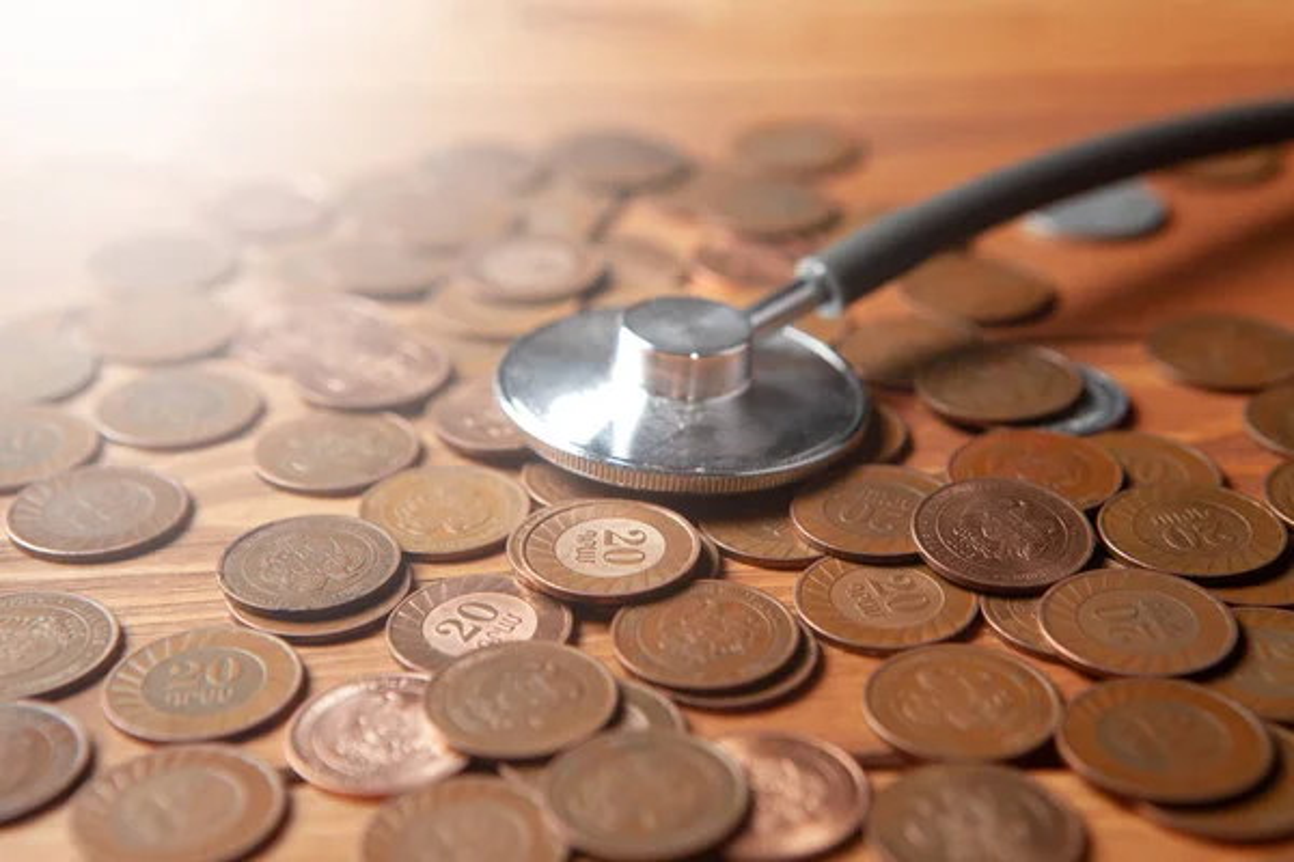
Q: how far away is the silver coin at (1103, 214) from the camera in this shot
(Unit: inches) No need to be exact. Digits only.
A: 14
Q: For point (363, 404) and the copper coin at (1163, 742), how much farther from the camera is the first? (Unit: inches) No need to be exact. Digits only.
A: 2
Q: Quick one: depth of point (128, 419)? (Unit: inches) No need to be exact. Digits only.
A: 11
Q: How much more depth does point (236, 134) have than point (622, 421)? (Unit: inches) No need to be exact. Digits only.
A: 4
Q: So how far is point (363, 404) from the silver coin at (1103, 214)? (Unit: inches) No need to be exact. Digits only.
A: 4
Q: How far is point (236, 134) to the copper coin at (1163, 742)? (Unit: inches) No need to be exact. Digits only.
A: 7
